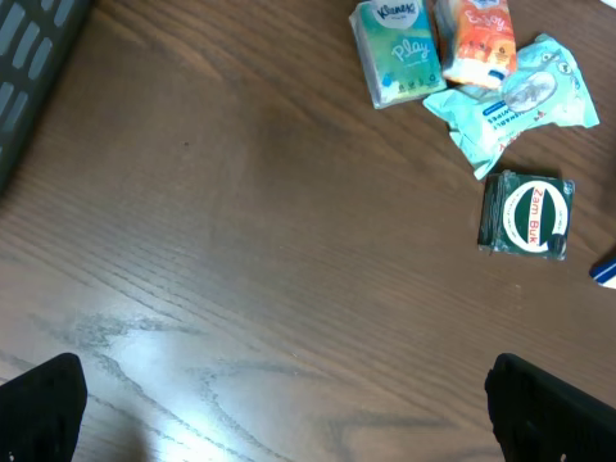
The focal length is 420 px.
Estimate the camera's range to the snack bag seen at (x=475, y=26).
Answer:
28.8 centimeters.
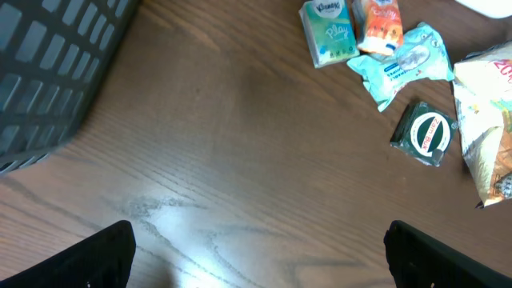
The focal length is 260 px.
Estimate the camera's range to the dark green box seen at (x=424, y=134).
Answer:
32.4 centimeters.
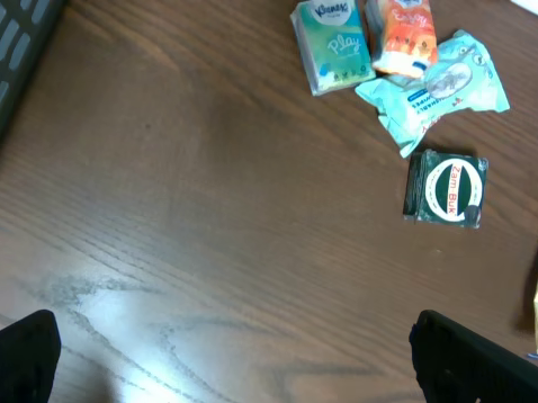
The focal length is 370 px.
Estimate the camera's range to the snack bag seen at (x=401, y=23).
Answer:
28.8 centimeters.
